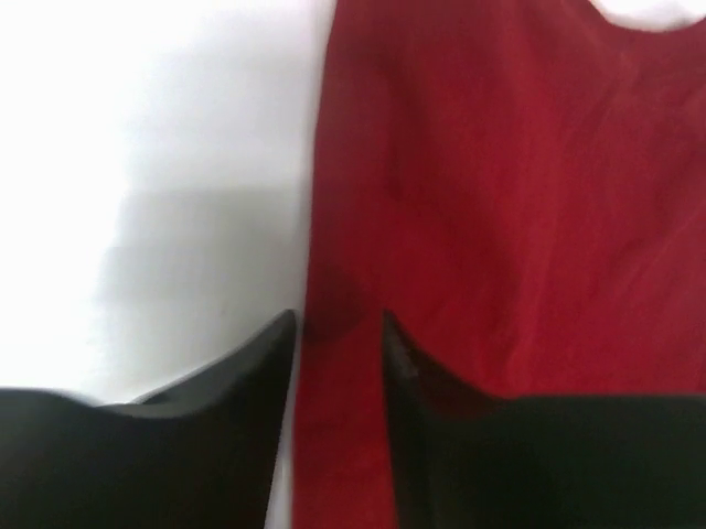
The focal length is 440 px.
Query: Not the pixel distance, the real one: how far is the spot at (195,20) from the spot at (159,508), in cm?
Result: 12.1
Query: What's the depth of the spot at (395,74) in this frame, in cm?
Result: 14.2
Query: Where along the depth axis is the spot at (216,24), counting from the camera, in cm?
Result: 12.2
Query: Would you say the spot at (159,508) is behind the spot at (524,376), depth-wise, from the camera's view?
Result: No.
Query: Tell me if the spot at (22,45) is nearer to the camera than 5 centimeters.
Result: No.
